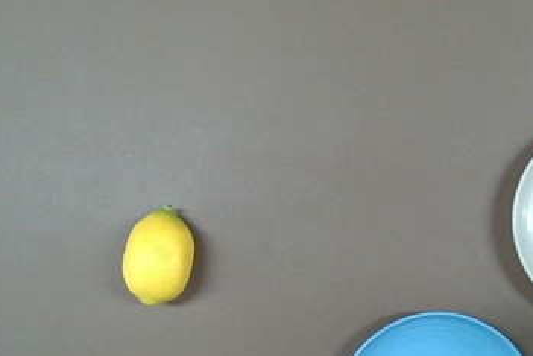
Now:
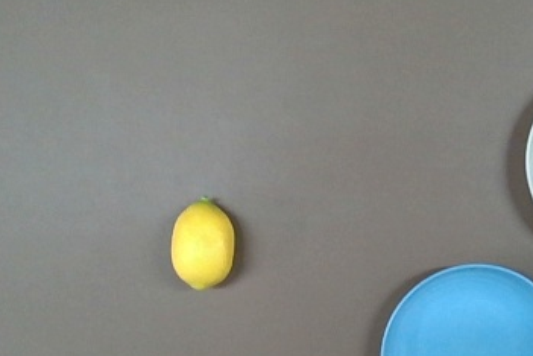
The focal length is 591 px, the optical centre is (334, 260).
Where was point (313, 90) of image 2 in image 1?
[298, 109]
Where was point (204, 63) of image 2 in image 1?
[186, 66]
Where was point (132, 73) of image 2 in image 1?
[109, 68]
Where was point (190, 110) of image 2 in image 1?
[165, 113]
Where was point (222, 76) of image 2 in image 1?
[203, 83]
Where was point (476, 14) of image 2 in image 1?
[477, 51]
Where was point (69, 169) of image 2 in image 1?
[27, 160]
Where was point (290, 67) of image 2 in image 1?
[277, 82]
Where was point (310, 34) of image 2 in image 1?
[302, 50]
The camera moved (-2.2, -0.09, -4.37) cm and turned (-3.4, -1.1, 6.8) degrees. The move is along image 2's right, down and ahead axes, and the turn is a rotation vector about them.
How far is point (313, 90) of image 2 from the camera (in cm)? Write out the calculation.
In image 1: (298, 109)
Lens distortion: small
Without the rotation = (298, 109) rotated by (3.4, 1.1, -6.8) degrees = (289, 76)
Shift in x = 289 - 313 = -24 px
Pixels from centre = 289 - 334 = -45 px
Depth = (focal length * move right - pixels from centre * move ahead) / shift = (591 * (-2.2) - (-45) * (-4.37)) / (-24) = (-1300.2 - 196.65) / (-24) = -1496.85 / (-24) = 62.4 cm
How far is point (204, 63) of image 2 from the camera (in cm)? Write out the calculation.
In image 1: (186, 66)
Lens distortion: small
Without the rotation = (186, 66) rotated by (3.4, 1.1, -6.8) degrees = (171, 46)
Shift in x = 171 - 204 = -33 px
Pixels from centre = 171 - 334 = -163 px
Depth = (focal length * move right - pixels from centre * move ahead) / shift = (591 * (-2.2) - (-163) * (-4.37)) / (-33) = (-1300.2 - 712.31) / (-33) = -2012.51 / (-33) = 61.0 cm
